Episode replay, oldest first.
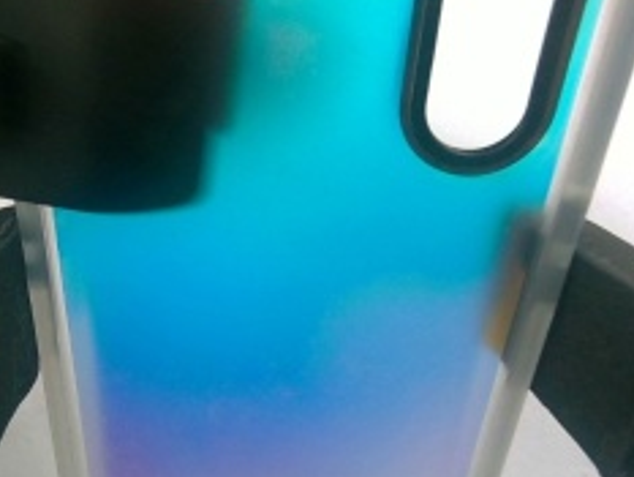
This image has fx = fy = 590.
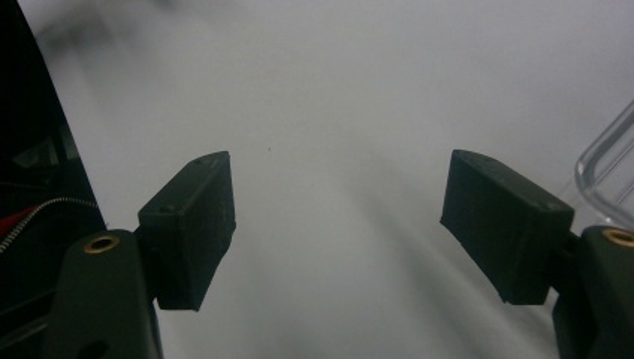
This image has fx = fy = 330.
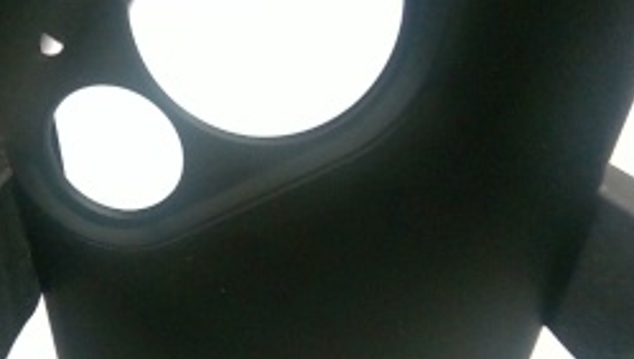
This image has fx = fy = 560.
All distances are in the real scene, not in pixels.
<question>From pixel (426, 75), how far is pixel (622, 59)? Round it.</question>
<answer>approximately 2 cm</answer>
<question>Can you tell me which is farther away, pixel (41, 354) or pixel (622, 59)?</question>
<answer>pixel (41, 354)</answer>
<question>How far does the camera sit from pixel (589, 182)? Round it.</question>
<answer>approximately 8 cm</answer>
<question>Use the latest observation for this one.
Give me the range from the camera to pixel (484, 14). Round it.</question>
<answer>approximately 7 cm</answer>
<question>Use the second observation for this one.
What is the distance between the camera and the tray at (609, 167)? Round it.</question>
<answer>approximately 14 cm</answer>
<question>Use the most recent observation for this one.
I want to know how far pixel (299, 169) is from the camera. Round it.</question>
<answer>approximately 7 cm</answer>
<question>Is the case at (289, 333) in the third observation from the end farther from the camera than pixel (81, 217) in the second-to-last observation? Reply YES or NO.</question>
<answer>NO</answer>
